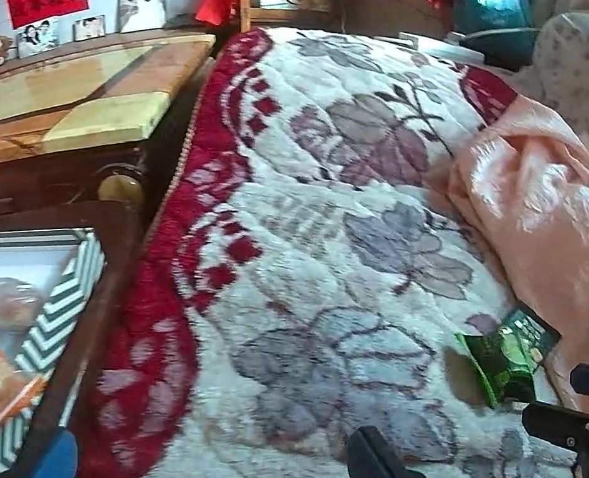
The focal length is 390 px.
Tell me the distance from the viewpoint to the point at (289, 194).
390 mm
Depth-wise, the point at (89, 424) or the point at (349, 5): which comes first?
the point at (89, 424)
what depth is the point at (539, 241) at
321 mm
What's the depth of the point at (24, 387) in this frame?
139 mm
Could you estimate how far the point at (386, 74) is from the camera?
515 mm
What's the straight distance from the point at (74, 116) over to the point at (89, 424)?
524 mm
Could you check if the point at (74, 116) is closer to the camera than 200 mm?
no
